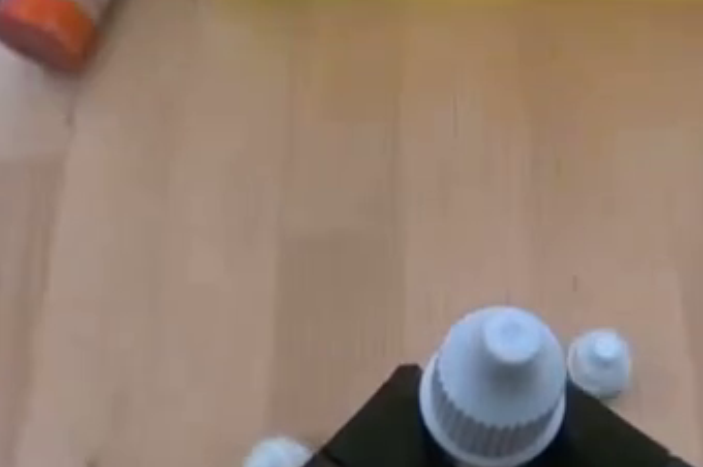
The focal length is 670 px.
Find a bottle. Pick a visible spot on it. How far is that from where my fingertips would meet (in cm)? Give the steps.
Where the fingertips would meet: pixel (480, 410), depth ≈ 10.9 cm
Bottle: pixel (493, 401), depth ≈ 7.4 cm
Forward = object depth - fingertip depth = 7.4 - 10.9 = -3.5 cm
Right of the fingertips ≈ -0.2 cm
Down from the fingertips ≈ -0.7 cm
Distance = √(forward² + right² + down²) = √((-3.5)² + (-0.2)² + (-0.7)²) = 3.6 cm
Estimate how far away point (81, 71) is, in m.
0.284
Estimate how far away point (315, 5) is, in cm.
27.5
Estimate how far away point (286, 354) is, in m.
0.232
